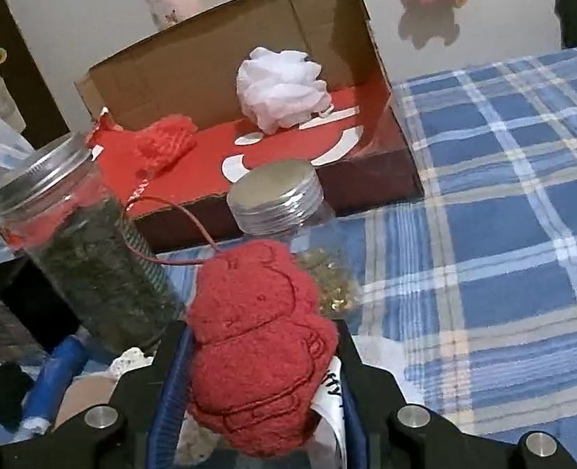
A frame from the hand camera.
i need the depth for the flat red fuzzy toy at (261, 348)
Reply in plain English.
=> The camera is 102 millimetres from the flat red fuzzy toy at (261, 348).
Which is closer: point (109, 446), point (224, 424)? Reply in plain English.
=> Point (109, 446) is closer.
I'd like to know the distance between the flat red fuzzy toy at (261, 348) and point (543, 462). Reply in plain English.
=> My estimate is 69 millimetres.
